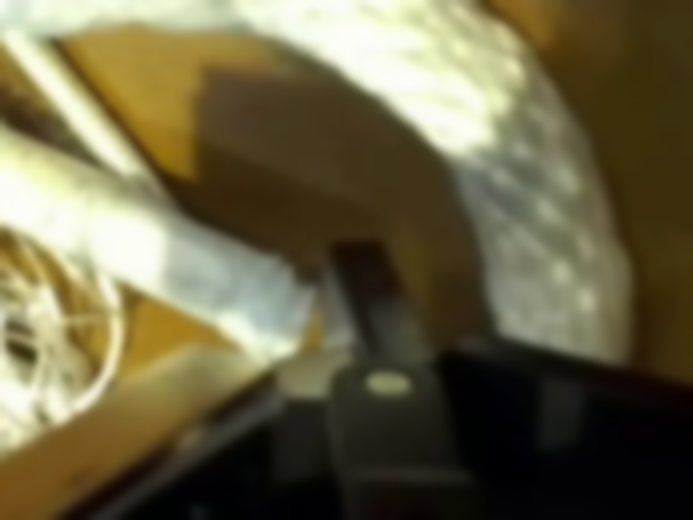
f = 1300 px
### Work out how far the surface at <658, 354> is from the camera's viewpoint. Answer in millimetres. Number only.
199

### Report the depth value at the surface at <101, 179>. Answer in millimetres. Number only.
199

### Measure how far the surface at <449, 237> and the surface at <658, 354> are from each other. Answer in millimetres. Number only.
34

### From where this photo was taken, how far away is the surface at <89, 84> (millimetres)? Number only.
202

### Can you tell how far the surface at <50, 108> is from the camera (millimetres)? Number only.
203

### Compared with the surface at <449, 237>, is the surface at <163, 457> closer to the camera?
Yes.

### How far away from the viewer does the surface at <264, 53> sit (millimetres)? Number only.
194

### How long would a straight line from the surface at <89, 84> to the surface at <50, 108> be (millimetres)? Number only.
8

